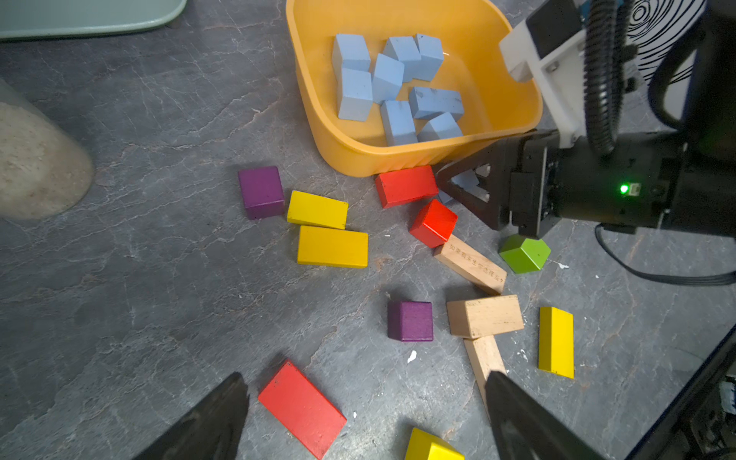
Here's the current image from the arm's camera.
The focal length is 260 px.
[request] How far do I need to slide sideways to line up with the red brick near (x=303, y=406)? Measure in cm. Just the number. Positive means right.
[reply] -4.4
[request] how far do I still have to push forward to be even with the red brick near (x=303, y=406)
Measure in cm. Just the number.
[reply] 4.8
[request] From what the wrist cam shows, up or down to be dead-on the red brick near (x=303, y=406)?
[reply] down
